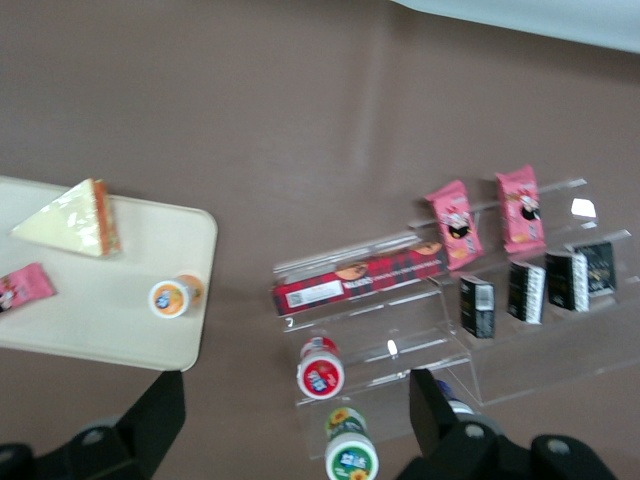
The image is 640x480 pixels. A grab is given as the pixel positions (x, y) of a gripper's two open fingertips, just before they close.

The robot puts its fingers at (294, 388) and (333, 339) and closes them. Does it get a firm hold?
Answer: Yes

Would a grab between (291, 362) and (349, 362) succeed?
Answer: Yes

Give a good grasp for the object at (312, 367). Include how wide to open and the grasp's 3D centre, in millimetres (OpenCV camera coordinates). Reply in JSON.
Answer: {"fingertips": [[290, 370], [350, 368]], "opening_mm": 76, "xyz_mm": [-4, 164, 489]}

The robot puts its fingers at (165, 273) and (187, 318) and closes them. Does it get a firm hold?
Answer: Yes

